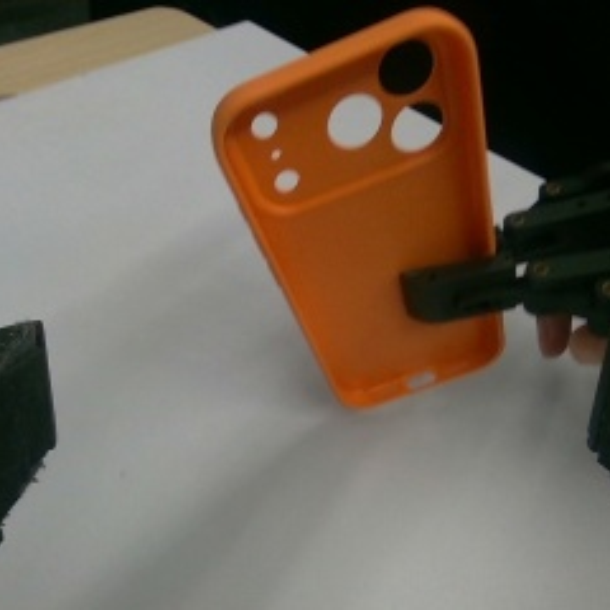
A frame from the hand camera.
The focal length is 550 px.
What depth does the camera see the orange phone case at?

0.178 m

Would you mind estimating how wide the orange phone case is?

0.077 m

